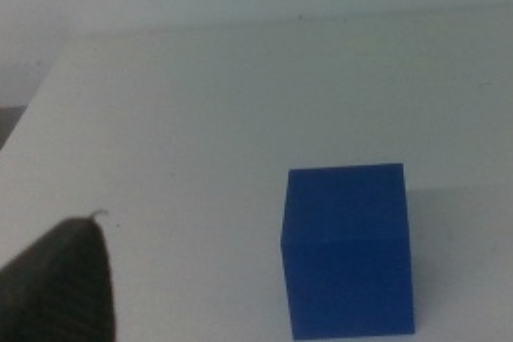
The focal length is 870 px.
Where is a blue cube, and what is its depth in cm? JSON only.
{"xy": [342, 223], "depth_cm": 34.4}
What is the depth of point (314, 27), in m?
0.625
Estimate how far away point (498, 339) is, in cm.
35.2
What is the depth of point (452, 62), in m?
0.564
